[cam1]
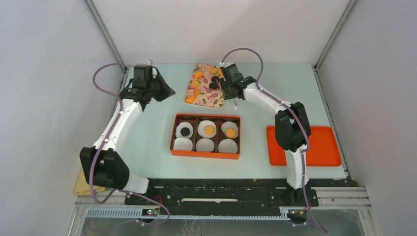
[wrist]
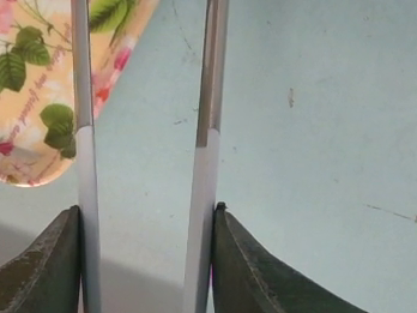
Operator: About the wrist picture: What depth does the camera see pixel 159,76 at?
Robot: roughly 237 mm
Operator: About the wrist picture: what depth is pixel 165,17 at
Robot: roughly 234 mm
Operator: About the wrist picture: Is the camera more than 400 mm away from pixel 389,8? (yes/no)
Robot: no
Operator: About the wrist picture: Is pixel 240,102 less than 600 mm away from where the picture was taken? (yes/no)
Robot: yes
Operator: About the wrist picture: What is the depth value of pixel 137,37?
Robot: roughly 219 mm
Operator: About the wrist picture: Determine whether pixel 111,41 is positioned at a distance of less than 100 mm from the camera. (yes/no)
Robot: no
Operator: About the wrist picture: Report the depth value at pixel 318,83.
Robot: roughly 249 mm
